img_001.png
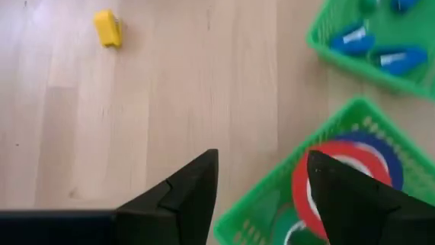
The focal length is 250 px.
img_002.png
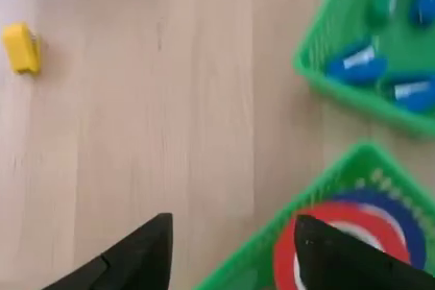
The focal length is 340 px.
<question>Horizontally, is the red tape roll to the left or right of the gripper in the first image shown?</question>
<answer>Right.</answer>
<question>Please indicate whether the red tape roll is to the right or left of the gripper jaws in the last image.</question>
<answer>Right.</answer>
